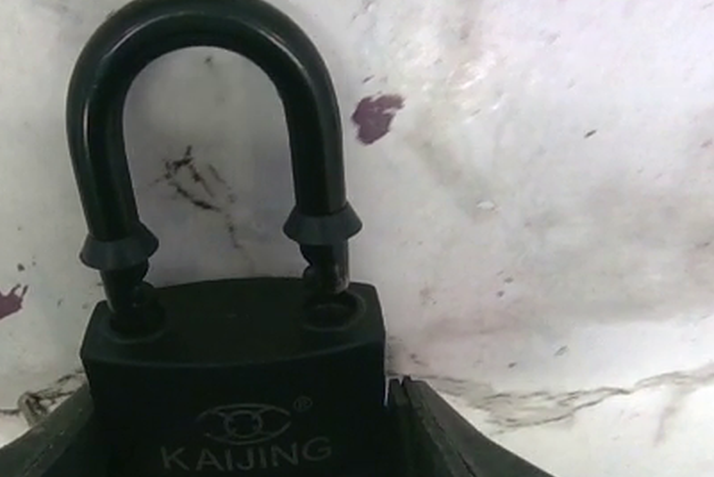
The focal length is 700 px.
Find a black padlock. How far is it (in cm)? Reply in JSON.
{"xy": [240, 386], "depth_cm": 11.9}
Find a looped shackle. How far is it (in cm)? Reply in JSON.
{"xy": [179, 16], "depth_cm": 9.5}
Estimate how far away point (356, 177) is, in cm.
12.7
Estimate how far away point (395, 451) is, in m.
0.136
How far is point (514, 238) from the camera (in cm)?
13.9
